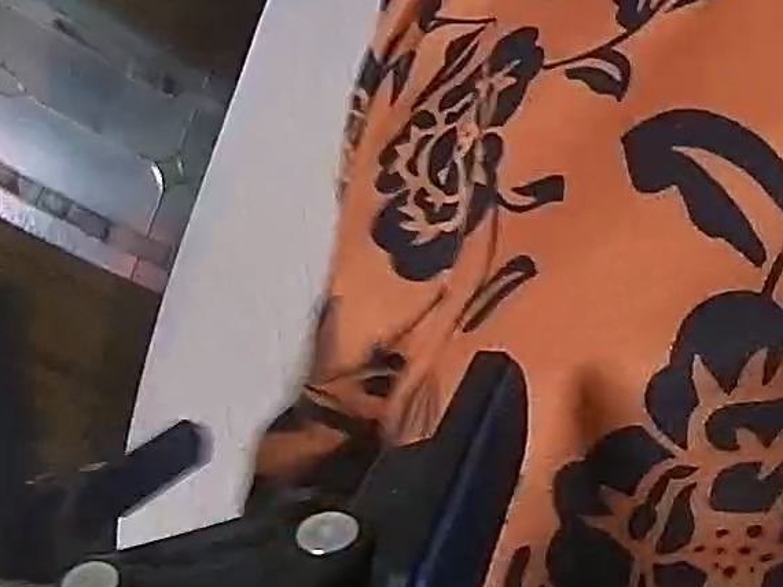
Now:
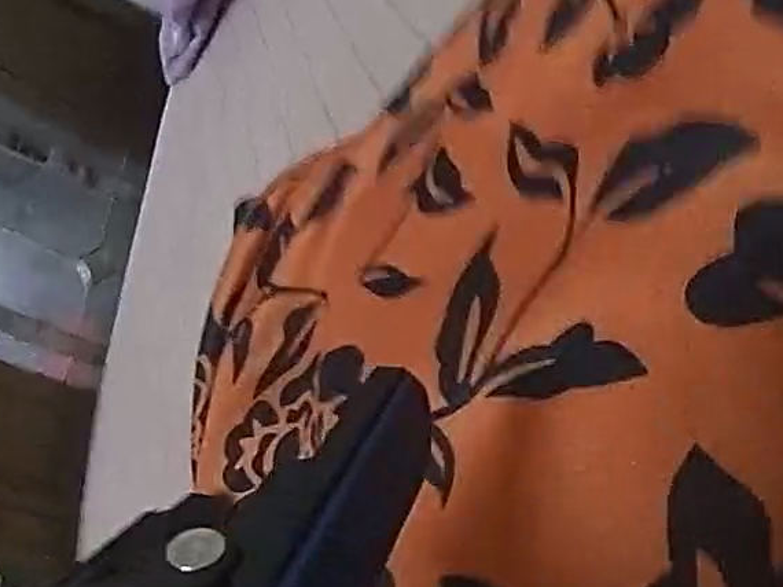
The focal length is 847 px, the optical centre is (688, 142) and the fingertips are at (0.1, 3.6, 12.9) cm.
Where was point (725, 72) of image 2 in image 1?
out of view
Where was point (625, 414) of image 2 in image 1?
out of view
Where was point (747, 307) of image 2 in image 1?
out of view
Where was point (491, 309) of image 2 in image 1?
out of view
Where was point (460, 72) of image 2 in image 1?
out of view
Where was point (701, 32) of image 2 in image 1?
out of view
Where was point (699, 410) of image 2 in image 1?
out of view
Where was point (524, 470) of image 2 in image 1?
[705, 37]
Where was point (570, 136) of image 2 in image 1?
out of view
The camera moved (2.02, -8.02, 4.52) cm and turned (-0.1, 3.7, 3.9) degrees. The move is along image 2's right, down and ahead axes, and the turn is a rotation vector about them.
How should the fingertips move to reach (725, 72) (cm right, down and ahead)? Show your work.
In image 1: out of view, so can't triangulate
Estimated depth ~ 16.1 cm
Right of the camera = (x - centre x) * depth / focal length = (725 - 688) * 16.1 / 847 = 0.7 cm
Down from the camera = (y - centre y) * depth / focal length = (72 - 142) * 16.1 / 847 = -1.3 cm
Offset = (right, down, depth) - fingertips = (0.7, -1.3, 16.1) - (0.1, 3.6, 12.9) = (0.6, -4.9, 3.2) cm
Would closing now pinch that exact spot? no
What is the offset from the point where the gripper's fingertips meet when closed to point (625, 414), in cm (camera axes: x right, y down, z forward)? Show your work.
In image 1: out of view, so can't triangulate
Estimated depth ~ 12.7 cm
Right of the camera = (x - centre x) * depth / focal length = (625 - 688) * 12.7 / 847 = -0.9 cm
Down from the camera = (y - centre y) * depth / focal length = (414 - 142) * 12.7 / 847 = 4.1 cm
Offset = (right, down, depth) - fingertips = (-0.9, 4.1, 12.7) - (0.1, 3.6, 12.9) = (-1.0, 0.5, -0.2) cm
Would closing now pinch that exact spot? yes
